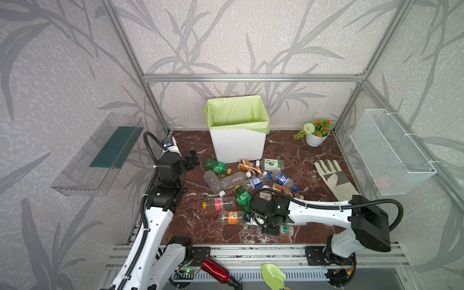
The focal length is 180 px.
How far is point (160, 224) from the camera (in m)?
0.460
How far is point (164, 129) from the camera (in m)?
1.240
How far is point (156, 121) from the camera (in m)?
1.166
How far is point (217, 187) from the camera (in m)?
0.908
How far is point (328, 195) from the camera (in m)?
0.940
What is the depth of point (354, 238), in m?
0.503
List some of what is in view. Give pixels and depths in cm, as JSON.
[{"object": "green plastic trowel", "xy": [275, 278], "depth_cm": 70.0}, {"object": "white pot with flowers", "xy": [315, 132], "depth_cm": 104.6}, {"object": "red metal bottle", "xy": [209, 265], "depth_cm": 70.3}]
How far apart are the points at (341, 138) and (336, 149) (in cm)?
15.1
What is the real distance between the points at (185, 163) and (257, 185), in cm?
42.0
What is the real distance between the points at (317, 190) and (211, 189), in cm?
56.4
